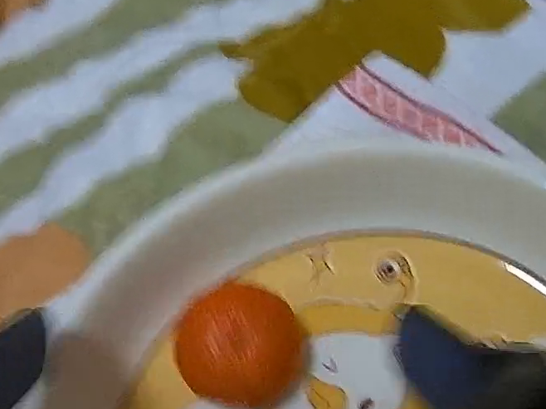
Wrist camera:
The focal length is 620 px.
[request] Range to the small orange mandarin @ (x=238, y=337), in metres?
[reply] around 0.166 metres
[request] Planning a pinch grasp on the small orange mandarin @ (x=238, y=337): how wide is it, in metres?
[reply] around 0.038 metres
